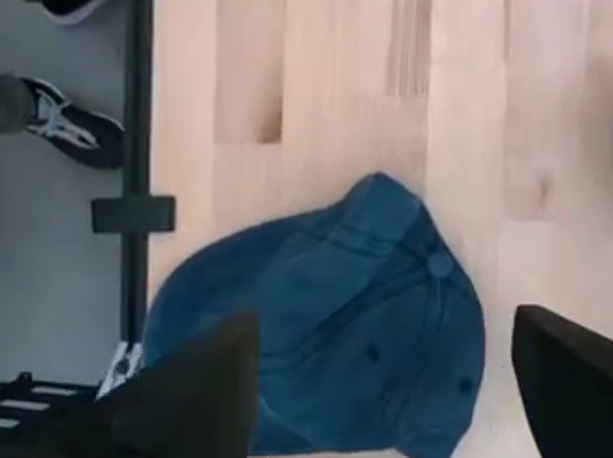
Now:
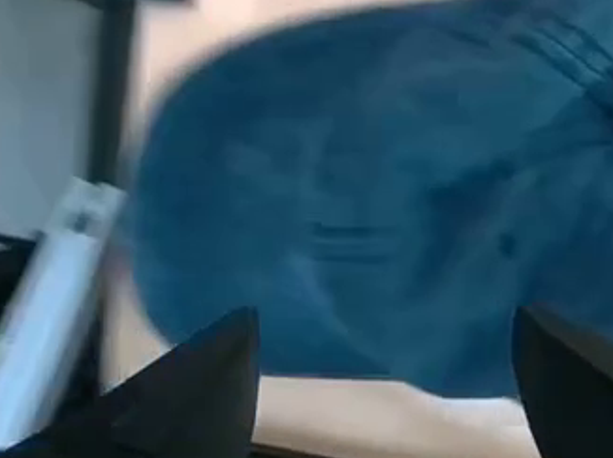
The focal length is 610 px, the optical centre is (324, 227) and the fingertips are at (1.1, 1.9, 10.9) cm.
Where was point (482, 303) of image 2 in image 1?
[357, 388]
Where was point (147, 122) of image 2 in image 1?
[152, 303]
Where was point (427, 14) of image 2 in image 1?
[302, 222]
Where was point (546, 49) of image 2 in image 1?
[353, 242]
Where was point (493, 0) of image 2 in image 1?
[333, 212]
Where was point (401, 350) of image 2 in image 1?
[307, 423]
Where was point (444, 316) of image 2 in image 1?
[333, 399]
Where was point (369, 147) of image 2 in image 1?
[270, 305]
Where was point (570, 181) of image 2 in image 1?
[410, 306]
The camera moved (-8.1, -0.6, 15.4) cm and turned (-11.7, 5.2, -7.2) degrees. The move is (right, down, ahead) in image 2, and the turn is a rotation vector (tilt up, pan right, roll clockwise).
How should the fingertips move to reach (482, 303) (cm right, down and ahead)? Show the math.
In image 1: (357, 388)
Lens distortion: small
Without the rotation = (357, 388) rotated by (11.7, -5.2, 7.2) degrees = (289, 259)
Parallax in x = 289 - 482 = -193 px
Pixels from centre = 289 - 324 = -35 px
Depth = (focal length * move right - pixels from centre * move ahead) / parallax = (610 * (-8.1) - (-35) * 15.4) / (-193) = (-4941 - (-539)) / (-193) = -4402 / (-193) = 22.8 cm
Right of the camera = (x - centre x) * depth / focal length = (482 - 324) * 22.8 / 610 = 5.9 cm
Down from the camera = (y - centre y) * depth / focal length = (303 - 227) * 22.8 / 610 = 2.8 cm
Offset = (right, down, depth) - fingertips = (5.9, 2.8, 22.8) - (1.1, 1.9, 10.9) = (4.8, 0.9, 11.9) cm
Between the fingers? no
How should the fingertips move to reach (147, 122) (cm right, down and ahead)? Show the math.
In image 1: (152, 303)
Lens distortion: small
Without the rotation = (152, 303) rotated by (11.7, -5.2, 7.2) degrees = (90, 152)
Parallax in x = 90 - 147 = -57 px
Pixels from centre = 90 - 324 = -234 px
Depth = (focal length * move right - pixels from centre * move ahead) / parallax = (610 * (-8.1) - (-234) * 15.4) / (-57) = (-4941 - (-3603.6)) / (-57) = -1337.4 / (-57) = 23.5 cm
Right of the camera = (x - centre x) * depth / focal length = (147 - 324) * 23.5 / 610 = -6.8 cm
Down from the camera = (y - centre y) * depth / focal length = (122 - 227) * 23.5 / 610 = -4.0 cm
Offset = (right, down, depth) - fingertips = (-6.8, -4.0, 23.5) - (1.1, 1.9, 10.9) = (-7.9, -5.9, 12.6) cm
Between the fingers? no
